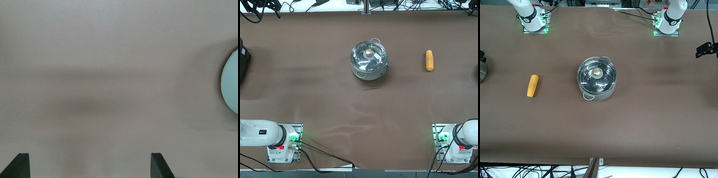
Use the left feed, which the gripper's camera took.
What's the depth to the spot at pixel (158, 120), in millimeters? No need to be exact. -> approx. 635 mm
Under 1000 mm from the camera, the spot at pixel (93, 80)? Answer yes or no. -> yes
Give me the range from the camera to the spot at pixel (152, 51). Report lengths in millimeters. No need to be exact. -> approx. 569 mm
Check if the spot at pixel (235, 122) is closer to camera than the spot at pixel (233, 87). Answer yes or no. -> no
